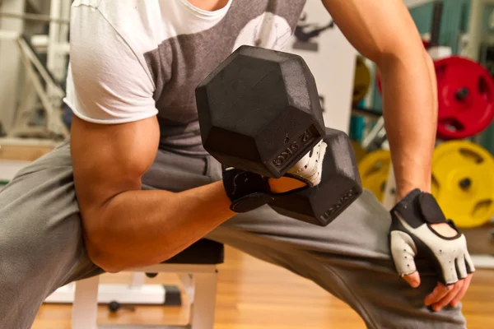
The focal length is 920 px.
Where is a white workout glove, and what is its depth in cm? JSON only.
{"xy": [426, 239], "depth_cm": 142.8}
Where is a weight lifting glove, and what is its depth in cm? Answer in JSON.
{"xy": [258, 184], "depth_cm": 121.2}
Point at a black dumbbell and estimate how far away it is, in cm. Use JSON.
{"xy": [275, 128], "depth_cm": 107.6}
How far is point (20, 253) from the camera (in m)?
1.35
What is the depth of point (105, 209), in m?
1.39
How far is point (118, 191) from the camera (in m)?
1.39
